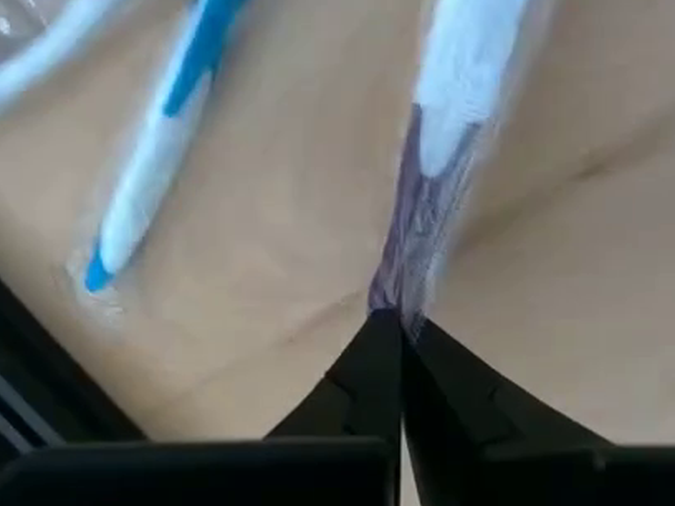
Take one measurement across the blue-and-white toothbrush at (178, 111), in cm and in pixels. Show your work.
True span ≈ 1.0 cm
Edge pixels: (153, 101), (197, 119)
Span in the image = √((197 - 153)² + (119 - 101)²) = 48 px
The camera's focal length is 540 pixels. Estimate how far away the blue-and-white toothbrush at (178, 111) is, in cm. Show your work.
Distance = focal length · true span / span in the image = 540 · 1.0 / 48 = 11.2 cm
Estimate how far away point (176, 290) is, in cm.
14.8
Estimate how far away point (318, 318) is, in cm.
14.0
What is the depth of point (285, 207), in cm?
12.9
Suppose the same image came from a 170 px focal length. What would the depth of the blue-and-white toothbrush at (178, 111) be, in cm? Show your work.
Distance = focal length · true span / span in the image = 170 · 1.0 / 48 = 3.5 cm
